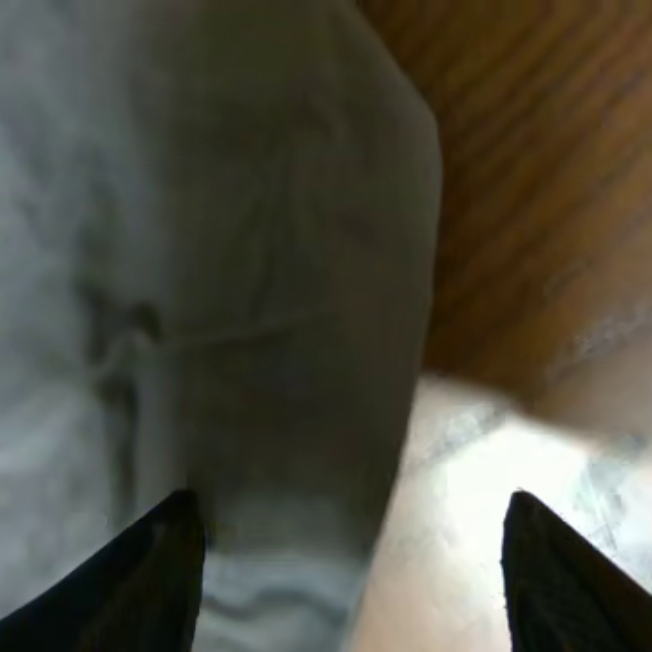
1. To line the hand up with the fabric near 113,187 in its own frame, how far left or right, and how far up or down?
left by 0.052 meters / up by 0.045 meters
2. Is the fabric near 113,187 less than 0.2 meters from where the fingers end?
yes
